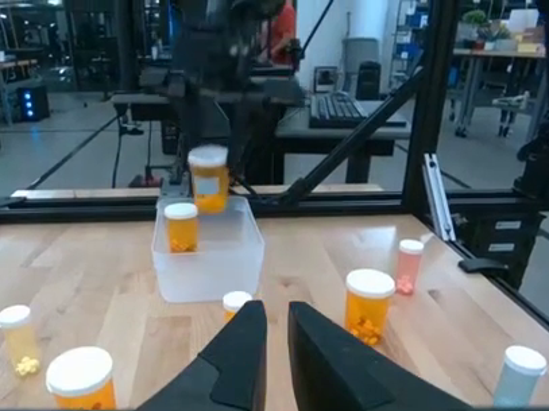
With respect to the gripper, is the medicine bottle at x=371, y=287 located on the left or on the right?
=> Right.
Robot self-check: advance 10 cm in gripper direction; still short of the medicine bottle at x=371, y=287? (yes/no)
=> Yes.
